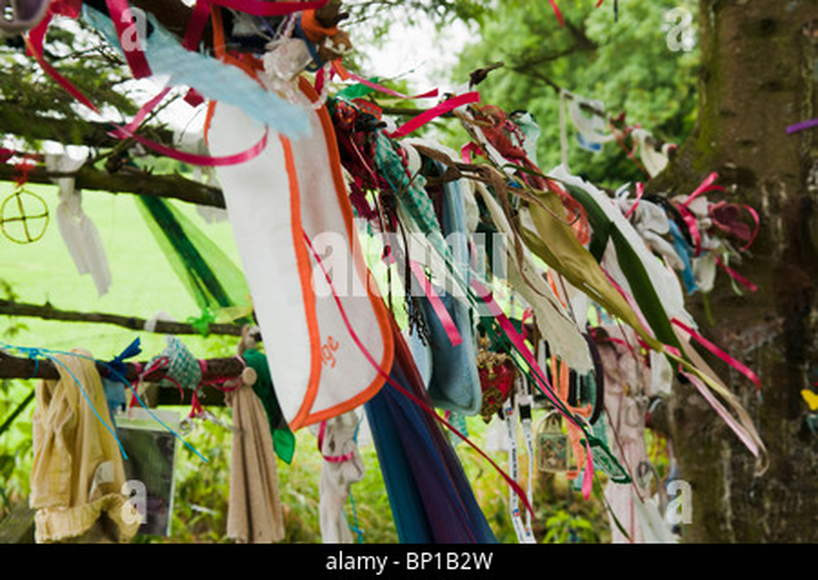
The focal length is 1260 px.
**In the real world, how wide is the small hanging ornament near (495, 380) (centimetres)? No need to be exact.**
4 cm

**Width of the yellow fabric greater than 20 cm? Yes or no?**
No

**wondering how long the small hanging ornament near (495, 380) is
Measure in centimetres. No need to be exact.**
10 cm

